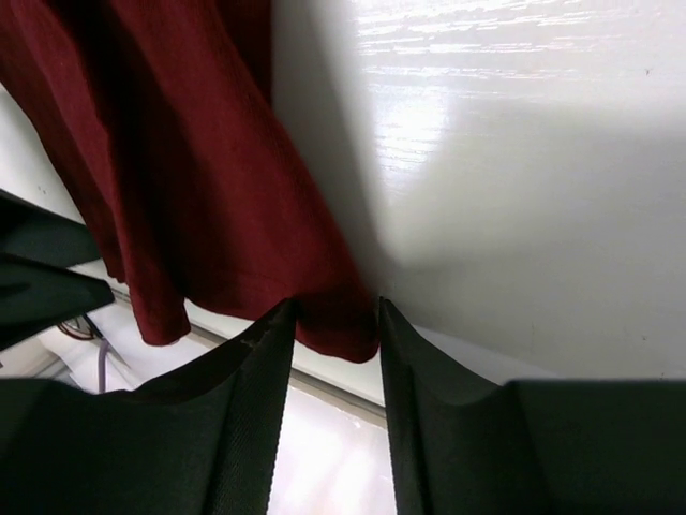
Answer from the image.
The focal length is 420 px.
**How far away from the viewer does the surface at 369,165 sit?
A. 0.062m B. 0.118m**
B

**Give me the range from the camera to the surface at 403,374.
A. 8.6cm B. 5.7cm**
A

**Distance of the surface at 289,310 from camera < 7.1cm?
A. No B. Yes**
A

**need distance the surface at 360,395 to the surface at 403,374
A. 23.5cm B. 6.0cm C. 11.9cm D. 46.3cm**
C

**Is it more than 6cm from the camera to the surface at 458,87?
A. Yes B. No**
A

